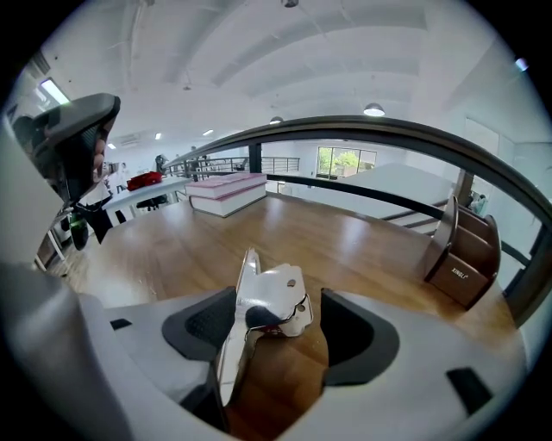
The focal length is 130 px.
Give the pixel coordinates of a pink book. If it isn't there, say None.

(x=227, y=189)

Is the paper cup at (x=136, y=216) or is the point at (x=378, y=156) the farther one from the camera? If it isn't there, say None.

None

